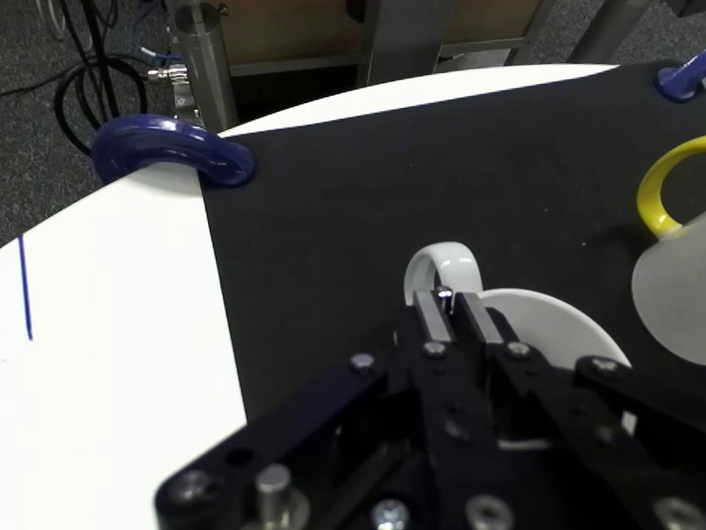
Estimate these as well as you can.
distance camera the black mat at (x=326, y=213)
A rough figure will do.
31 centimetres
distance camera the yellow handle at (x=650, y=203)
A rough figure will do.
31 centimetres
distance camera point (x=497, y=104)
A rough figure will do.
36 centimetres
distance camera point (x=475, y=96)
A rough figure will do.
36 centimetres
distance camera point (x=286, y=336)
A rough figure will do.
28 centimetres
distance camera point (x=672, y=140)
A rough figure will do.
36 centimetres
